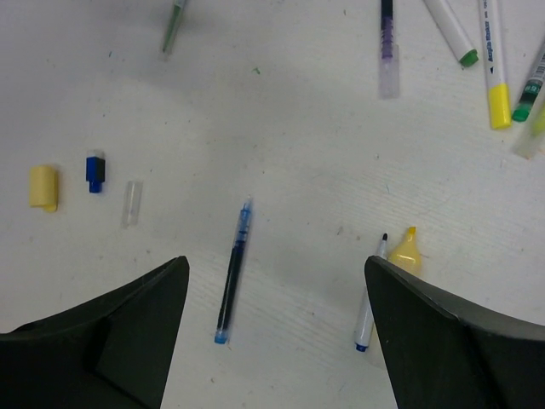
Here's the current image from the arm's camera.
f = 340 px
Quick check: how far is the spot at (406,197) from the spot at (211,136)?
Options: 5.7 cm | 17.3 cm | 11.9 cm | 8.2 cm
17.3 cm
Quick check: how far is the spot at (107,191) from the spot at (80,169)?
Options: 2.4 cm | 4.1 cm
4.1 cm
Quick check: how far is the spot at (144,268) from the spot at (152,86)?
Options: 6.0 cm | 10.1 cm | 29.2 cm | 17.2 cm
17.2 cm
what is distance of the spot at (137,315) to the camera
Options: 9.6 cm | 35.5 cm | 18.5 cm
9.6 cm
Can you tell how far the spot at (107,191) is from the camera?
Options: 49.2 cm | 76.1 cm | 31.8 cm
31.8 cm
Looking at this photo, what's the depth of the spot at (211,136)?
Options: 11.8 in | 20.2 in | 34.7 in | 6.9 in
11.8 in
